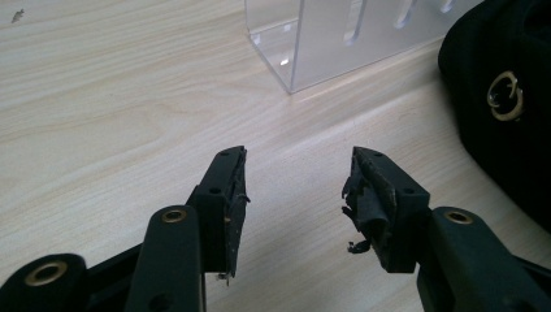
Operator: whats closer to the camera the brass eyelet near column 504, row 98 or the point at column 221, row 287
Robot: point at column 221, row 287
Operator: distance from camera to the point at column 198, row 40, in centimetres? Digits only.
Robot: 20.5
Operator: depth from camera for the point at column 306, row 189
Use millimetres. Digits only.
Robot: 150
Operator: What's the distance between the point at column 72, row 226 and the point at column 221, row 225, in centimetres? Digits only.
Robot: 10.8
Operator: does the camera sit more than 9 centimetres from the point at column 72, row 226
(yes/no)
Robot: Yes
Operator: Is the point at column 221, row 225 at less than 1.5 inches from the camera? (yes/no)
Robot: No
